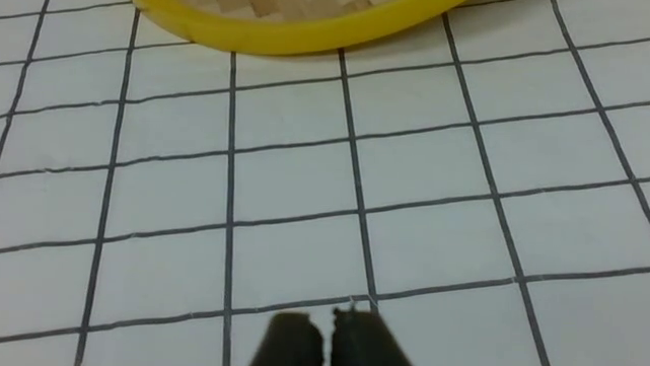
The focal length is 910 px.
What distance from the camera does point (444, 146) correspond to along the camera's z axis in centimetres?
34.3

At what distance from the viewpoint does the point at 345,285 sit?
0.298 meters

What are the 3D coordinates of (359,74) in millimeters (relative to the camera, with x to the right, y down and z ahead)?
(14, -45, 377)

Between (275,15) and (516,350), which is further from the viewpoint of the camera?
(275,15)

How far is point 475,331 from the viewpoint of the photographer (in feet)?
0.925

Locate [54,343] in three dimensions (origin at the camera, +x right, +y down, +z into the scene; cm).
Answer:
(-8.5, 5.0, 28.7)

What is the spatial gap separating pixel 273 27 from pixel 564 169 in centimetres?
13.4

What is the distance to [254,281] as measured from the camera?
0.985ft

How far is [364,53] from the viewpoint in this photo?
387mm

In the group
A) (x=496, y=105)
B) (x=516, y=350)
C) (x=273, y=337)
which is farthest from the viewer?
(x=496, y=105)

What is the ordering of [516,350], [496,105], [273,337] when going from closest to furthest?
1. [273,337]
2. [516,350]
3. [496,105]

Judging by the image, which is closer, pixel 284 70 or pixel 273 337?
pixel 273 337

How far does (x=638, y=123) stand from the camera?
0.346 m

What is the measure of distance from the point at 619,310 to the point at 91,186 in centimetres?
18.8

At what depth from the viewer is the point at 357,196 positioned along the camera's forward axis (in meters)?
0.326

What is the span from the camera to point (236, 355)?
0.281 m

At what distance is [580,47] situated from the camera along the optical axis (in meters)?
0.380

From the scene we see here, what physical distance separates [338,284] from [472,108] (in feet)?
0.331

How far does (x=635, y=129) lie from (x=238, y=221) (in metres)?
0.151

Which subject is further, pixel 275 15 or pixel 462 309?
pixel 275 15

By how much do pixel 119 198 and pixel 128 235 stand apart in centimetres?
2.0

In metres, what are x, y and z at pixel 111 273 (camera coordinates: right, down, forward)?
(-0.072, 0.030, 0.306)
